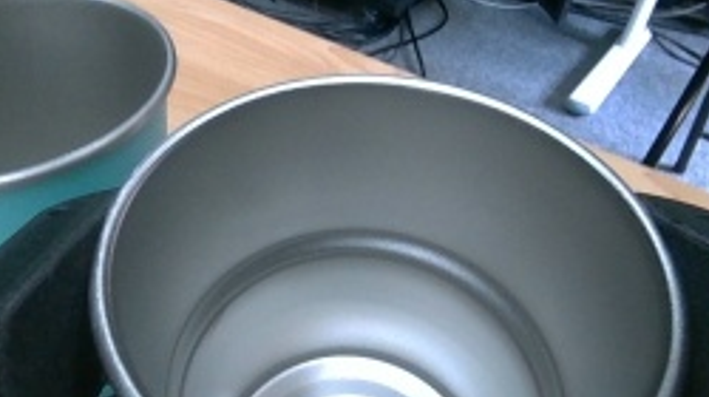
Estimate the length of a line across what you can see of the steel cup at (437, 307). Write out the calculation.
Real span ≈ 7.2 cm
Endpoints: (92, 307), (682, 307)
Span in the image = 682 - 92 = 590 px
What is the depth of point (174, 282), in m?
0.099
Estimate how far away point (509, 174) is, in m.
0.101
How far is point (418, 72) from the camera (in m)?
1.595
